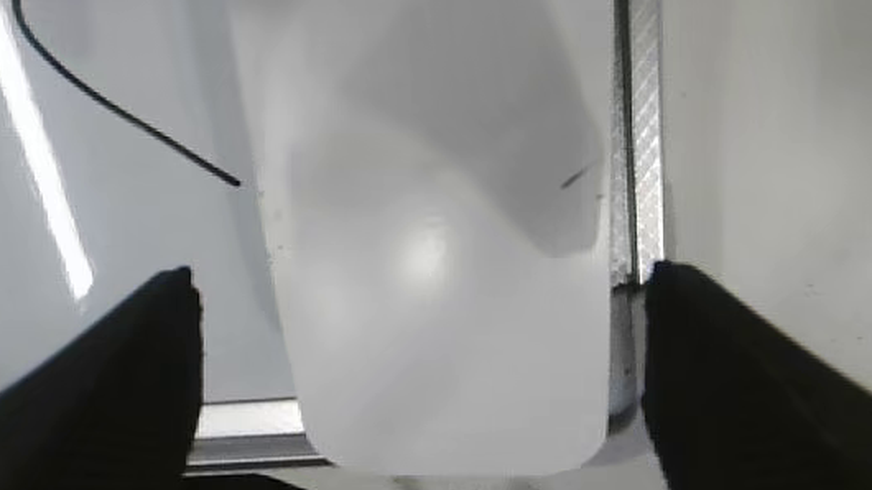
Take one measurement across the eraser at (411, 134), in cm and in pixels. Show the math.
True span ≈ 5.9 cm
Edges: (251, 137), (608, 132)
Apparent span = √((608 − 251)² + (137 − 132)²) = 357 px
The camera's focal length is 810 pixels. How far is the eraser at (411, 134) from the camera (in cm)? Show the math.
Distance from the camera = focal length × true span ÷ apparent span = 810 × 5.9 ÷ 357 = 13.4 cm
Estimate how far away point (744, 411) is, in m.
0.09
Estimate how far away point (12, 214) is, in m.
0.18
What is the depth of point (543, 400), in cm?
15.5
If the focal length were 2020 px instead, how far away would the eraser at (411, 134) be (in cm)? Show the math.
Distance from the camera = focal length × true span ÷ apparent span = 2020 × 5.9 ÷ 357 = 33.4 cm
